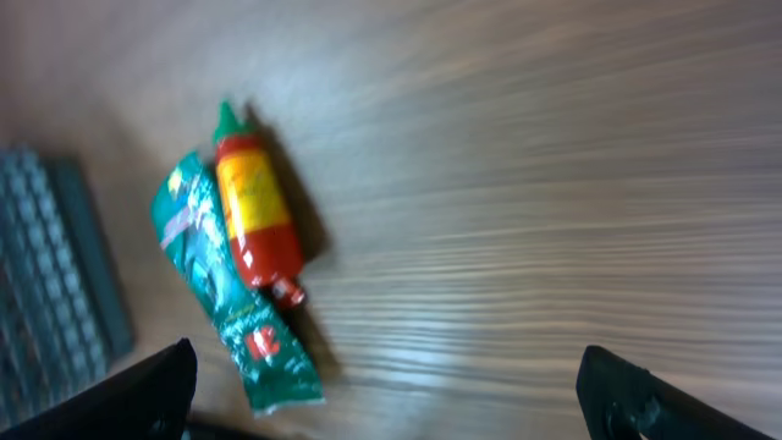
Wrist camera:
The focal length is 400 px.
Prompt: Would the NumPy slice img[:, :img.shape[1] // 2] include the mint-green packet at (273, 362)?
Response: yes

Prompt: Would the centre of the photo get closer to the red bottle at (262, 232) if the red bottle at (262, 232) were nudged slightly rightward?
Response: yes

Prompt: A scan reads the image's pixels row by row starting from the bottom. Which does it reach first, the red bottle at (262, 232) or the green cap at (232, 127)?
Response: the red bottle

